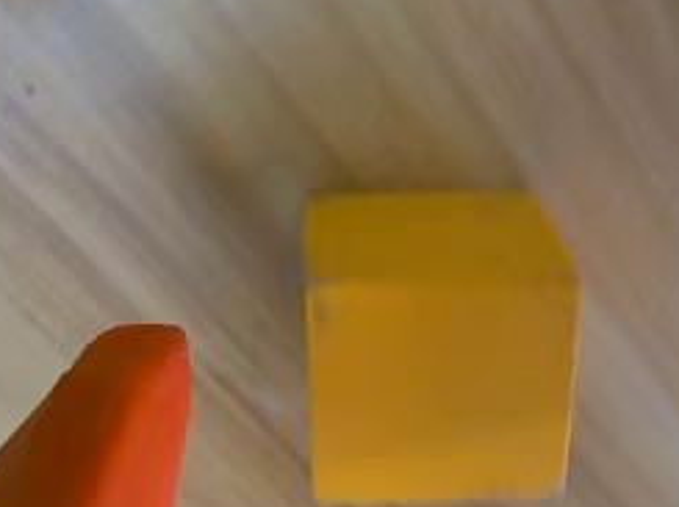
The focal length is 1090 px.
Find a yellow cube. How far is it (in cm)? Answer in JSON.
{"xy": [439, 344], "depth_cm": 15.8}
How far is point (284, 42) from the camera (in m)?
0.18
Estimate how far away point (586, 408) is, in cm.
21.5
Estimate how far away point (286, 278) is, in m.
0.20
